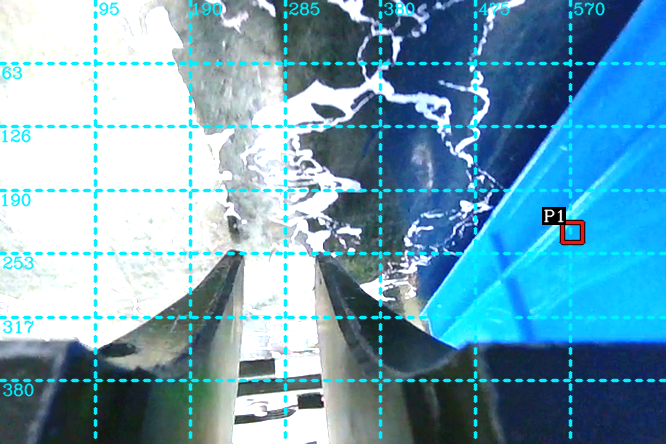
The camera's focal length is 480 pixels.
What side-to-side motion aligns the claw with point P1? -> It comes to 2.5 inches to the right.
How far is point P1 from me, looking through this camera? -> The camera is 4.0 inches from point P1.
